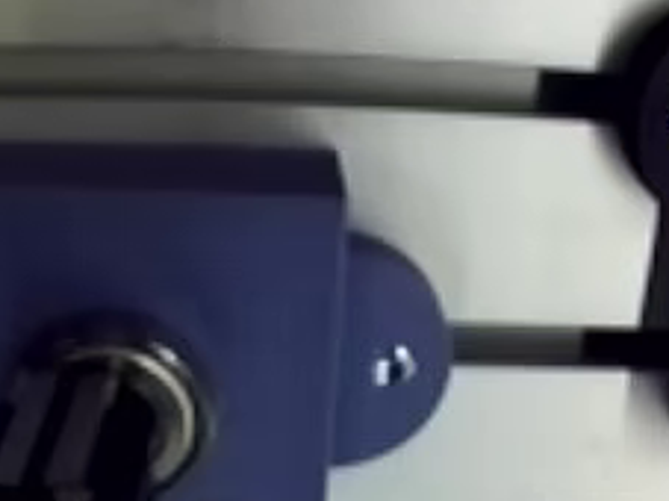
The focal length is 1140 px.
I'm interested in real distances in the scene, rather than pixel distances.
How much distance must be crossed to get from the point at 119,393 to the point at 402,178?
65 millimetres

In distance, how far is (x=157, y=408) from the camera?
17.9 centimetres

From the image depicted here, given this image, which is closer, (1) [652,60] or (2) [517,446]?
(1) [652,60]

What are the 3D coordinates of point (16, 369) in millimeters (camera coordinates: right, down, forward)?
(-54, 20, 185)

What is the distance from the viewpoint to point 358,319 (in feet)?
0.660

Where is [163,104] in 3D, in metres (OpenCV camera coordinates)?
(-0.030, -0.026, 0.196)

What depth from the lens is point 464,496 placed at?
0.751 feet

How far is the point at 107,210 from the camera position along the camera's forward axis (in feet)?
0.579

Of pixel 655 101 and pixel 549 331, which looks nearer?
pixel 655 101

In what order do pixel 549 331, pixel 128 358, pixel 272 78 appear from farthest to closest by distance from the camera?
pixel 549 331 → pixel 272 78 → pixel 128 358

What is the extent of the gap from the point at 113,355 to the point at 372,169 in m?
0.058

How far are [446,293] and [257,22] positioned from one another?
0.062m

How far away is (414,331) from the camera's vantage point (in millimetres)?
203

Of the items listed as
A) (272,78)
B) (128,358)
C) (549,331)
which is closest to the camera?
(128,358)

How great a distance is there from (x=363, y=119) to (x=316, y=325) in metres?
0.039

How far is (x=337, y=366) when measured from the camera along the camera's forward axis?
0.188m

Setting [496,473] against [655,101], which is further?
[496,473]

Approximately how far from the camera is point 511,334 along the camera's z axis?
0.729 ft

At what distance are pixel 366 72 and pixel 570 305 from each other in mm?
59

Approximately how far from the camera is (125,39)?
0.189m

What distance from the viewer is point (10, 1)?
0.185 metres

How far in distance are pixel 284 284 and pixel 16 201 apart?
4.5 cm

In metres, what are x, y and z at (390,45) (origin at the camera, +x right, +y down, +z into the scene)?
(0.010, -0.035, 0.192)
